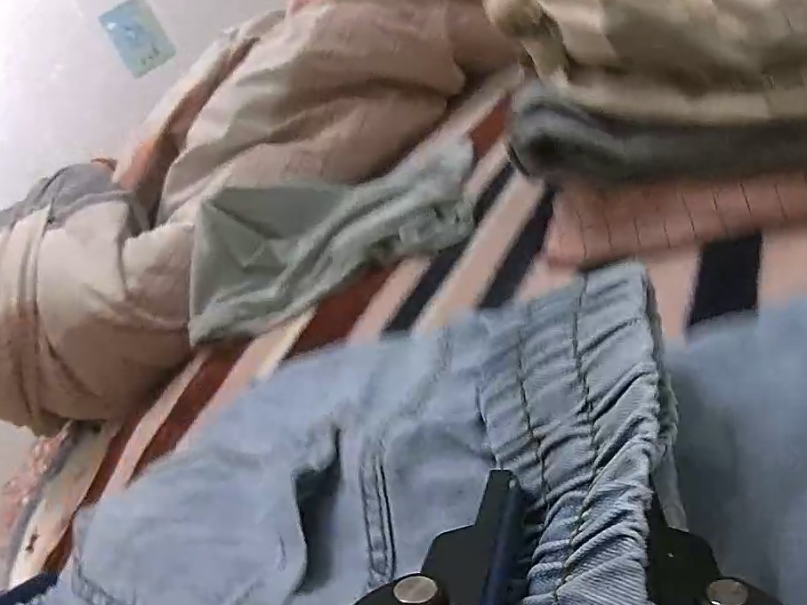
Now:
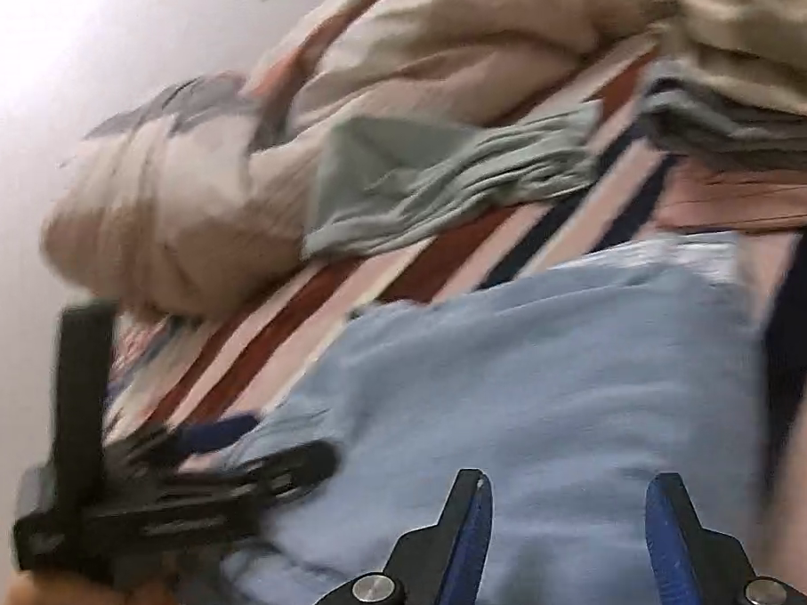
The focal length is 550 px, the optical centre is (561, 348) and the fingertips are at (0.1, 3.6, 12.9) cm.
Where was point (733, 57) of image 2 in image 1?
[609, 71]
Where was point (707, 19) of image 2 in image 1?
[579, 32]
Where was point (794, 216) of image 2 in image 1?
[694, 229]
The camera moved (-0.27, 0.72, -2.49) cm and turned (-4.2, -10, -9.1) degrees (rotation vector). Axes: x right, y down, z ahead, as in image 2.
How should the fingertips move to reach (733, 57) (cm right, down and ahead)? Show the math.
Same point in image 1: (609, 71)
Lens distortion: too large to triangulate
Estimated depth ~ 26.1 cm
Right of the camera ~ 9.5 cm
Down from the camera ~ -16.0 cm
Offset = (right, down, depth) - fingertips = (9.5, -16.0, 26.1) - (0.1, 3.6, 12.9) = (9.4, -19.6, 13.2) cm
Between the fingers? no
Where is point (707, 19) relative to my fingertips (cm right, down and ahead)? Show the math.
Same point in image 1: (579, 32)
Lens distortion: too large to triangulate
Estimated depth ~ 24.2 cm
Right of the camera ~ 7.6 cm
Down from the camera ~ -17.2 cm
Offset = (right, down, depth) - fingertips = (7.6, -17.2, 24.2) - (0.1, 3.6, 12.9) = (7.5, -20.8, 11.3) cm
Between the fingers? no
